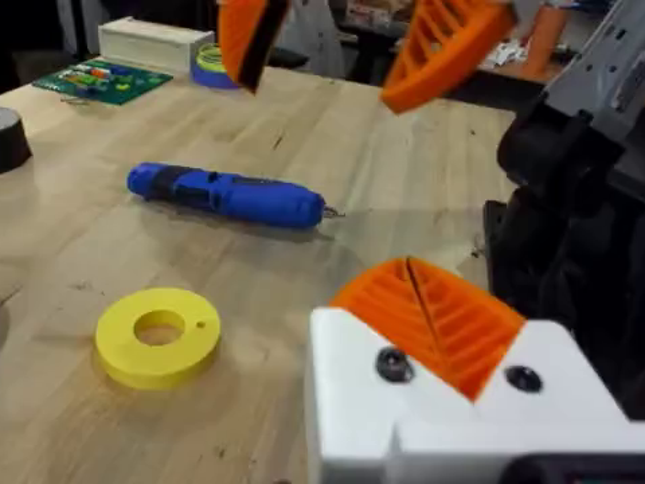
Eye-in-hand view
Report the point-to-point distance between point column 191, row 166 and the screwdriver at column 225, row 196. 134 mm.
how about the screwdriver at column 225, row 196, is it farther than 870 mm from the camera No.
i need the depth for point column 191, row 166 592 mm.
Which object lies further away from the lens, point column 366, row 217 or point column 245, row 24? Point column 366, row 217.
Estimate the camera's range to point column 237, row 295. 411 mm.
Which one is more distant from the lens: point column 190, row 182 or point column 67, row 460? Point column 190, row 182.
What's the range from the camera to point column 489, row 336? 123 mm.
